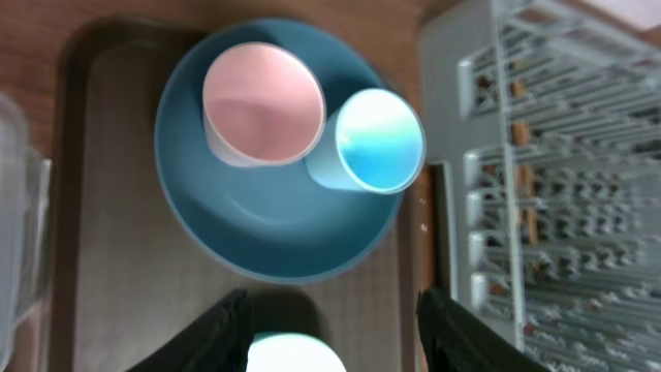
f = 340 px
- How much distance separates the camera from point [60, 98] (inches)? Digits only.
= 9.0
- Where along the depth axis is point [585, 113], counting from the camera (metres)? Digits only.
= 0.487
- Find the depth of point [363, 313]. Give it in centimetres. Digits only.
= 32.6
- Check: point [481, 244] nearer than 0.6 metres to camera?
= Yep.
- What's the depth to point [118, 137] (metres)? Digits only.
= 0.244
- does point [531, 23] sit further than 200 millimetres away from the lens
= Yep.
